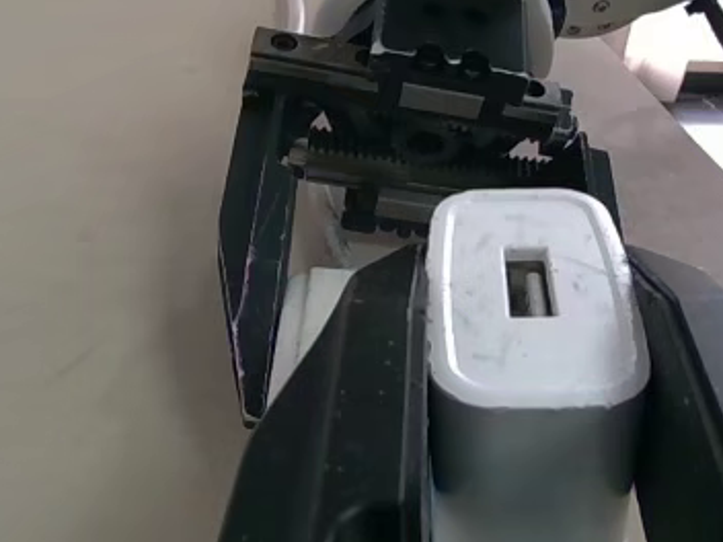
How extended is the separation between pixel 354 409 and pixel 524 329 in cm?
2.3

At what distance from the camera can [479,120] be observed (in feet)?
0.634

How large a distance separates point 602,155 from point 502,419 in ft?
0.423

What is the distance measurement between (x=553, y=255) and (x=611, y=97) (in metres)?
0.256

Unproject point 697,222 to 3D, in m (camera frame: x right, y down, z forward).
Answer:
(0.111, -0.016, 0.259)

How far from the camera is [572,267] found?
0.091m

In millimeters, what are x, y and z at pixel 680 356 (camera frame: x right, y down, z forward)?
(29, 8, 72)

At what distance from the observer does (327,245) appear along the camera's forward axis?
8.75 inches

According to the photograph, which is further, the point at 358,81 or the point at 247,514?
the point at 358,81

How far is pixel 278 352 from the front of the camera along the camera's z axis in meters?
0.147

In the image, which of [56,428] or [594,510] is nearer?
[594,510]

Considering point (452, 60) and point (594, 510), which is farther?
point (452, 60)

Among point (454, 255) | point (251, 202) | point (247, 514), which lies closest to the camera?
point (247, 514)

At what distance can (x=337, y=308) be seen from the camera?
8.4 cm

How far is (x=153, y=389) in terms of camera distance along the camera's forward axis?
197mm

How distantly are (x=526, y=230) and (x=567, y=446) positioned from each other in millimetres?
29

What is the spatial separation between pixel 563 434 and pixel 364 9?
0.481 ft

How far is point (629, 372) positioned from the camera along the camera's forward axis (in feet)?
0.256

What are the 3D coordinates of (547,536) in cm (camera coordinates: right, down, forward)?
(2.0, 2.9, 8.8)

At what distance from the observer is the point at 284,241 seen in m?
0.167

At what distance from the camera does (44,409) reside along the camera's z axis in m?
0.191

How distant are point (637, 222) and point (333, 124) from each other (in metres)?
0.115

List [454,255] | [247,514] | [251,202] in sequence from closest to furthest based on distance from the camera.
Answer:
[247,514], [454,255], [251,202]
